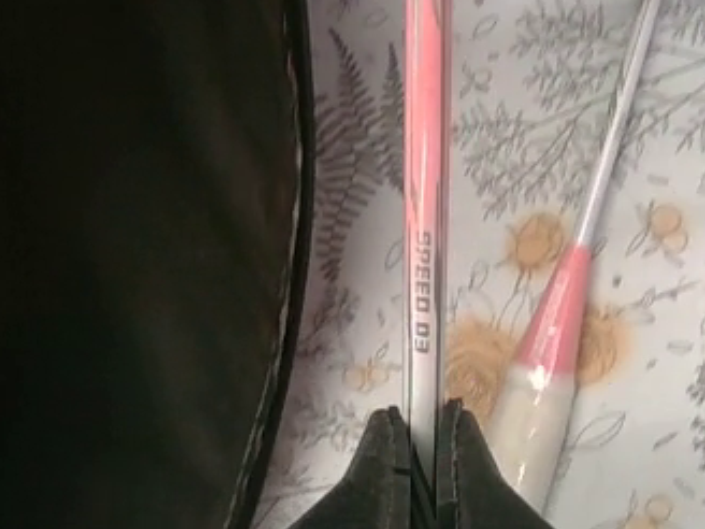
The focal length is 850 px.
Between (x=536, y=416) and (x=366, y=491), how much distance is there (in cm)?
18.2

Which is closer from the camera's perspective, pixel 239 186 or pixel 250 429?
pixel 239 186

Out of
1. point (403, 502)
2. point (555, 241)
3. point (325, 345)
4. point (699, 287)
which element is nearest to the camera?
point (403, 502)

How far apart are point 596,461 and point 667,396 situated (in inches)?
1.31

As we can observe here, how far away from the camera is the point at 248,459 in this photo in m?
0.31

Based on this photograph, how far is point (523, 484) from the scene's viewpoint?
276 mm

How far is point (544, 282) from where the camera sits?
11.65 inches

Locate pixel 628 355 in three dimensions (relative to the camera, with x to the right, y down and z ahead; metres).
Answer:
(0.095, 0.031, 0.281)

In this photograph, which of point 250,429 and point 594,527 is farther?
point 250,429

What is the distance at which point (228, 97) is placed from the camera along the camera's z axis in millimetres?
270

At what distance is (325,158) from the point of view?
0.34 metres

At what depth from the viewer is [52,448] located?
308 mm

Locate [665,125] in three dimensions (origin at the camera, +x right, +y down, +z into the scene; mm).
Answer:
(106, -47, 282)

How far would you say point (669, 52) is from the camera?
0.28 metres

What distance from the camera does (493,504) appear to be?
9.7cm

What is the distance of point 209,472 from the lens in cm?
31.0

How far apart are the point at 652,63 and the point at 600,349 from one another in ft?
0.33

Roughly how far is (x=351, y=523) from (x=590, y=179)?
223 mm

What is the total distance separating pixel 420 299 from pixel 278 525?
0.23 m

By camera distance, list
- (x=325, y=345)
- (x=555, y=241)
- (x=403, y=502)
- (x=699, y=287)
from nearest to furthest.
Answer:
(x=403, y=502)
(x=699, y=287)
(x=555, y=241)
(x=325, y=345)

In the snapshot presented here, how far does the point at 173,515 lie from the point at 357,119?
164mm

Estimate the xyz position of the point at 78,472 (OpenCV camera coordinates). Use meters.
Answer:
(-0.098, 0.075, 0.310)

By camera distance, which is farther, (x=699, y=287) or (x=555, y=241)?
(x=555, y=241)
